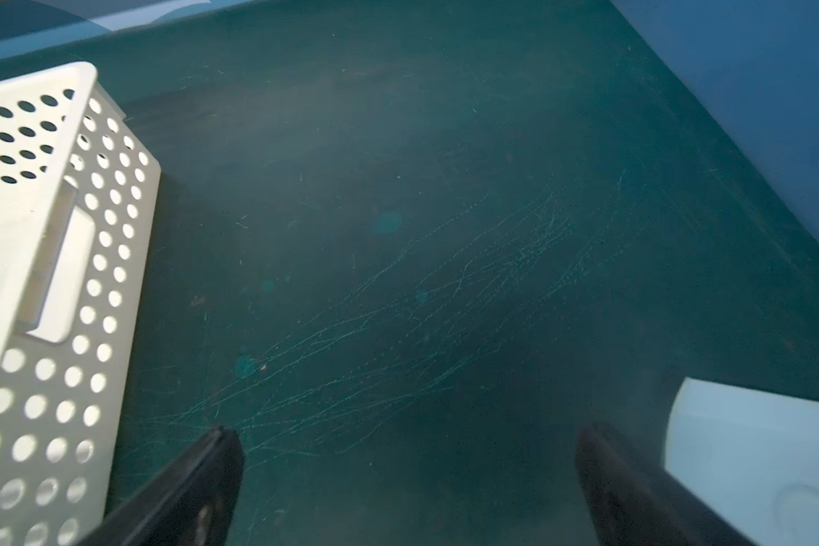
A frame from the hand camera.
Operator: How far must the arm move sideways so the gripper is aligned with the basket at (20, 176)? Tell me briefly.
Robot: Approximately 29.5 centimeters left.
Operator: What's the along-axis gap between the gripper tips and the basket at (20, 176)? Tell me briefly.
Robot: Around 20.7 centimeters forward.
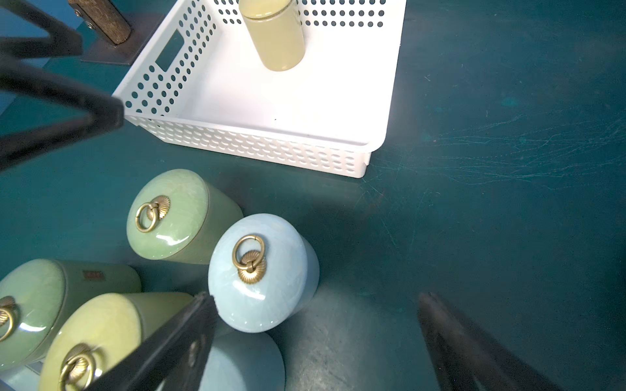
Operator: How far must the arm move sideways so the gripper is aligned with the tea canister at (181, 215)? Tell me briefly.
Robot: Approximately 12.2 centimeters left.
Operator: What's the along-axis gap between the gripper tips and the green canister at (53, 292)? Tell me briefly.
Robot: Around 6.9 centimeters forward.
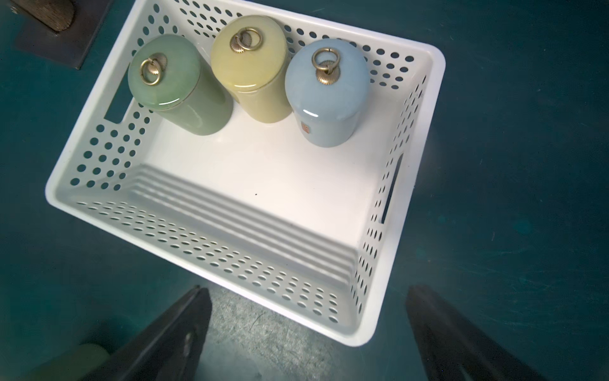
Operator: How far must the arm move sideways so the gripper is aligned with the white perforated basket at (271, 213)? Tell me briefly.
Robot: Approximately 4.4 centimeters left.
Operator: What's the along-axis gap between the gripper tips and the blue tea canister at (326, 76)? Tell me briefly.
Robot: Around 14.3 centimeters forward.
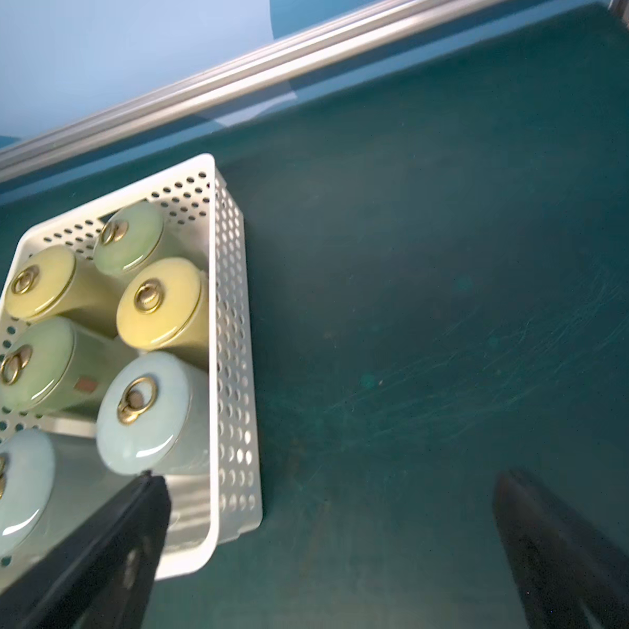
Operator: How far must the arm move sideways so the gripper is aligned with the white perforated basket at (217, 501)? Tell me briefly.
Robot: Approximately 6.9 centimeters left.
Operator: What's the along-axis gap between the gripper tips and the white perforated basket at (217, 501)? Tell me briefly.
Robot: Around 8.4 centimeters forward.
